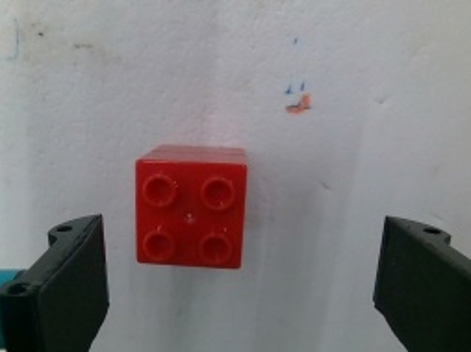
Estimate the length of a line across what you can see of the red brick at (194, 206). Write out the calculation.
Physical span ≈ 3.1 cm
Opposite edges: (136, 204), (243, 208)
Apparent span = √((243 - 136)² + (208 - 204)²) = 107 px
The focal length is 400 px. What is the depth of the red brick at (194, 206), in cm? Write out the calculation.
Distance = focal length · physical span / apparent span = 400 · 3.1 / 107 = 11.6 cm
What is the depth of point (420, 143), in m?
0.141
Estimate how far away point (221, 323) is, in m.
0.167
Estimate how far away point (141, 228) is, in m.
0.117
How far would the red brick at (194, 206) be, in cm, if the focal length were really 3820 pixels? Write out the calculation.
Distance = focal length · physical span / apparent span = 3820 · 3.1 / 107 = 110.7 cm
